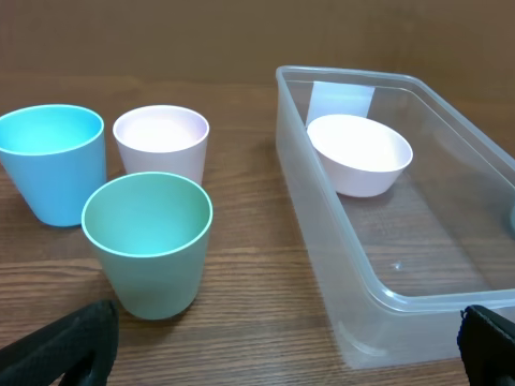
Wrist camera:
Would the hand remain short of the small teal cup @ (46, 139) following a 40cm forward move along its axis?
No.
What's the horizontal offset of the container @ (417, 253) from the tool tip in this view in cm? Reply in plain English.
12.3cm to the right, roughly.
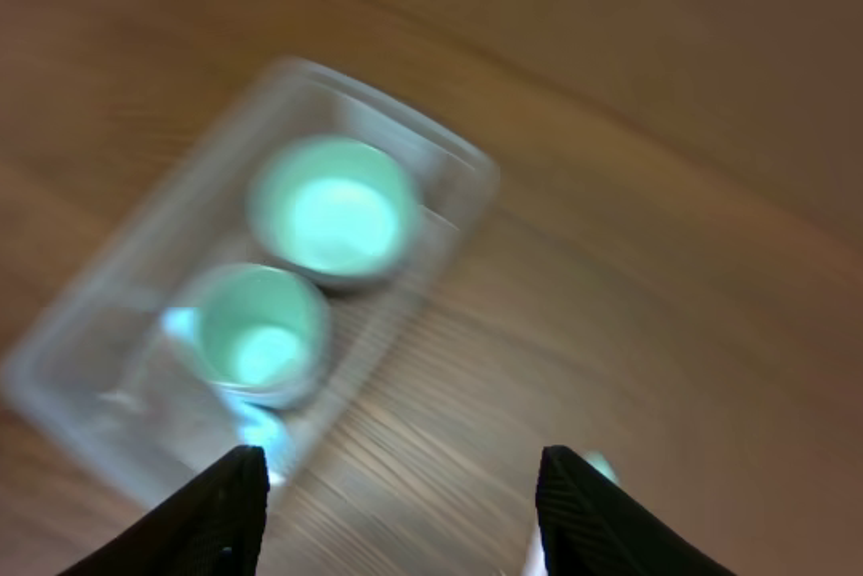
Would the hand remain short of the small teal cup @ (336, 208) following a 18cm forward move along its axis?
Yes.
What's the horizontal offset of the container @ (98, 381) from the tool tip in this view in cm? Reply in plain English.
24.0cm to the left, roughly.
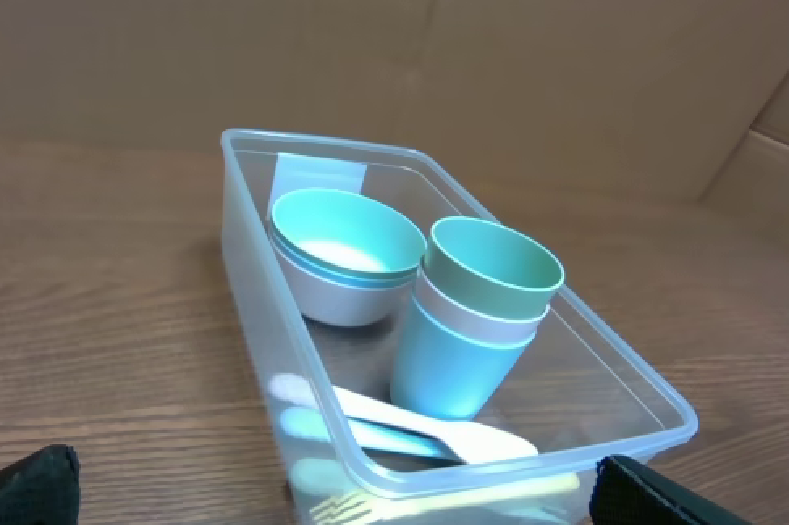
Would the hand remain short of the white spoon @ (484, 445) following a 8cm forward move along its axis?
Yes.
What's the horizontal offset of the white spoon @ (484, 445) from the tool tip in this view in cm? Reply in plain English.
8.4cm to the right, roughly.
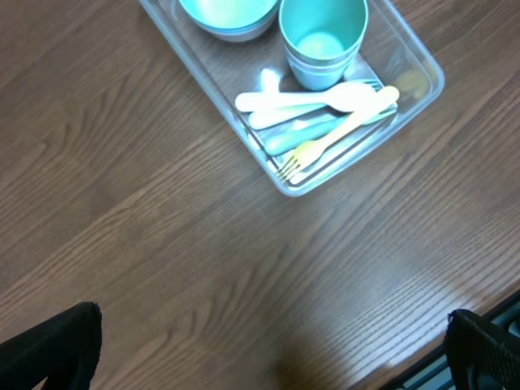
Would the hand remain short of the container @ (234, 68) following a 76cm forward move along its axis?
No.
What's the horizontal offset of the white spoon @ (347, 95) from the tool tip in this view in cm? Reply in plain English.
8.1cm to the right, roughly.
